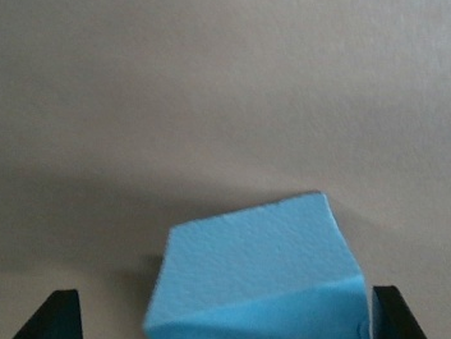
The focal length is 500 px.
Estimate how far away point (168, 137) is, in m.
0.18
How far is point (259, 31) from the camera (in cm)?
16.9
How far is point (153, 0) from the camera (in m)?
0.17
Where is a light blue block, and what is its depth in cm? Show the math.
Location: (254, 326)
Edge pixels: (148, 335), (365, 303)
Apparent size = sqrt((365 - 148)^2 + (335 - 303)^2) = 219 px
Actual size: about 6.1 cm
Depth = focal length * actual size / apparent size = 500 * 6.1 / 219 = 13.9 cm
